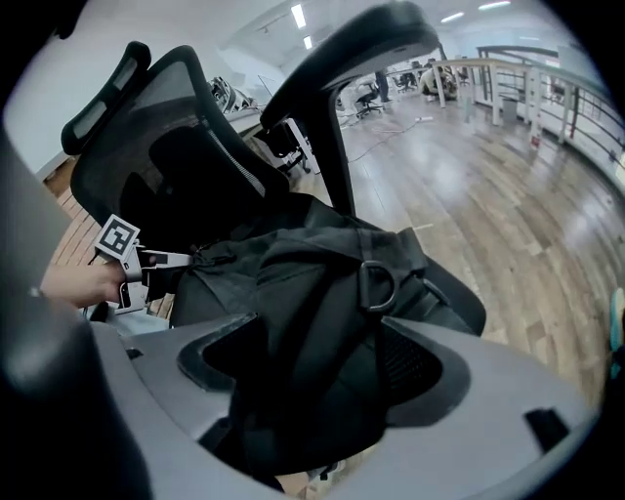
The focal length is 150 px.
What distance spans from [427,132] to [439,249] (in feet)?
4.712

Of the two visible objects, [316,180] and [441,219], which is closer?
[441,219]

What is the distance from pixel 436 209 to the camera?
62.5 centimetres

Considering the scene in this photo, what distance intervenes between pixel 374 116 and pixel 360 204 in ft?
8.329

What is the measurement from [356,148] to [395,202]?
43.05 inches

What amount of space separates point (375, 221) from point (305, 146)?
106.9 centimetres

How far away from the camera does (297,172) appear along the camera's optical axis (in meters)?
1.778

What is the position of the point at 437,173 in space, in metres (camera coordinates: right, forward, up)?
(0.807, 0.735, 0.486)

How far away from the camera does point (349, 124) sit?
7.605ft

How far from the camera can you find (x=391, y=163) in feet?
3.343

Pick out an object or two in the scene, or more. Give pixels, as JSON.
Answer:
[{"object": "D-ring", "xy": [376, 285]}, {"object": "chair", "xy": [165, 146]}]

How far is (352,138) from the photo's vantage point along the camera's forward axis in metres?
1.751

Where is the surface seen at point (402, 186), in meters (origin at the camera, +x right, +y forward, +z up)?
(0.578, 0.830, 0.400)

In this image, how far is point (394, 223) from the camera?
0.720 m

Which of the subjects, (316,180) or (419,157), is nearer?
(419,157)

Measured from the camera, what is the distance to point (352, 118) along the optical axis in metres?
2.243

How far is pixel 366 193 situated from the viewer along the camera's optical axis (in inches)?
37.56

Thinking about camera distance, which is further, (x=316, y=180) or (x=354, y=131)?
(x=354, y=131)
